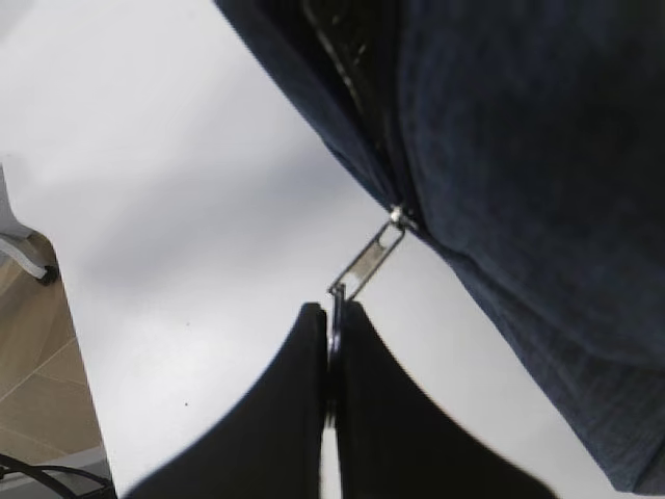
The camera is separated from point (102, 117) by 33.0 cm.
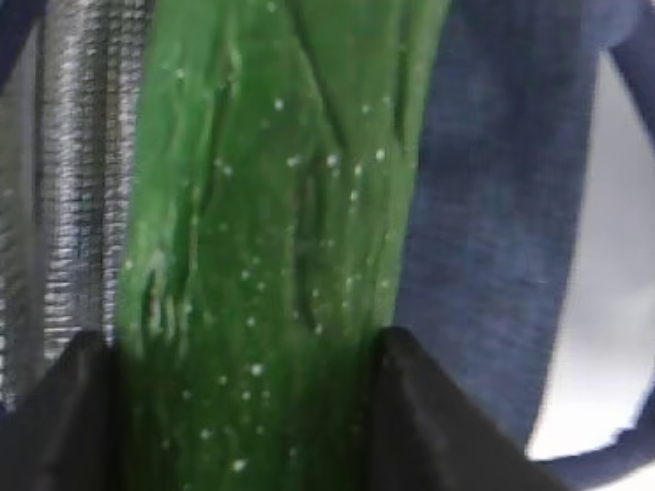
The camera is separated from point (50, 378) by 9.9 cm.
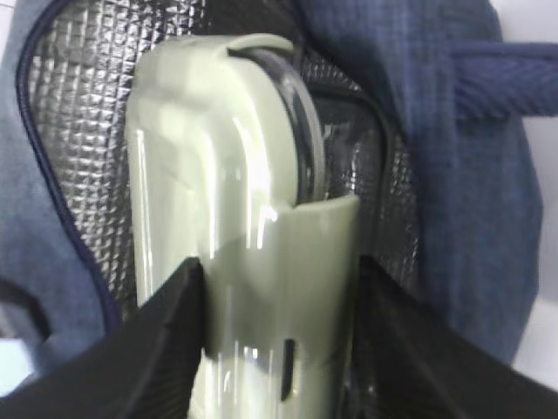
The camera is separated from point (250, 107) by 9.1 cm.
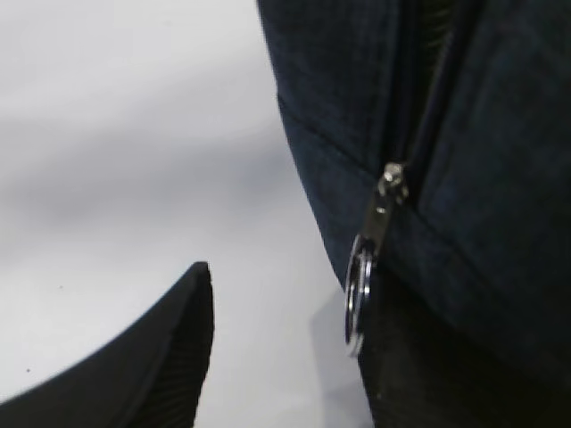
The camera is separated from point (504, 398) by 6.2 cm.
